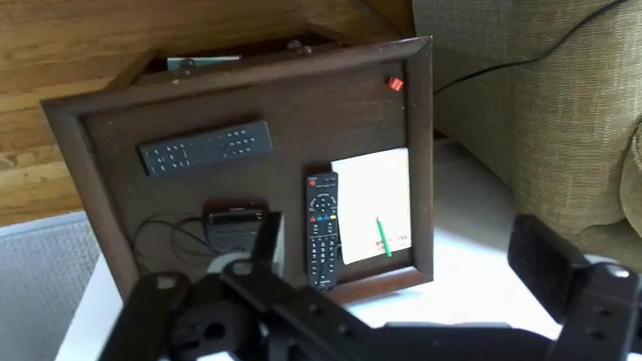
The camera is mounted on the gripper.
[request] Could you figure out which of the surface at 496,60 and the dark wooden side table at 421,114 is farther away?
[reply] The surface at 496,60 is further away.
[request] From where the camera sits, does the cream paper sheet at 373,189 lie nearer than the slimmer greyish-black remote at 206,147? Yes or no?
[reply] No.
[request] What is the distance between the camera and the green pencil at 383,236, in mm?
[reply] Its depth is about 712 mm.
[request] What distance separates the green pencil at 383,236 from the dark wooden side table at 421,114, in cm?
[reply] Around 21.1 cm.
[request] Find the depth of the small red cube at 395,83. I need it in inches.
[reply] Roughly 24.5 in.
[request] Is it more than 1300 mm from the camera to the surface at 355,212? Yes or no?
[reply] No.
